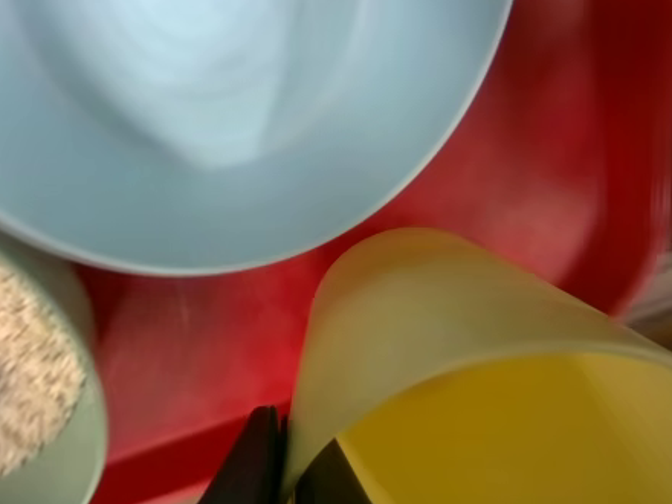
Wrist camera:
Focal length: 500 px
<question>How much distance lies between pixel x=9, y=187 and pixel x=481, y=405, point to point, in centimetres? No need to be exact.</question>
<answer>around 13cm</answer>
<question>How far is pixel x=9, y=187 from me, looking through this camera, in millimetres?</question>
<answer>around 89mm</answer>
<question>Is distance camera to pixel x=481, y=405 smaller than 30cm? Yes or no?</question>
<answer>yes</answer>
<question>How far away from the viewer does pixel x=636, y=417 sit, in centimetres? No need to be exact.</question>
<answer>around 11cm</answer>
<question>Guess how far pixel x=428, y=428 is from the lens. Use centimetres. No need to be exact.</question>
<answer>around 14cm</answer>
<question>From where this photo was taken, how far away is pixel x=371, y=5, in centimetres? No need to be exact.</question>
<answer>around 12cm</answer>
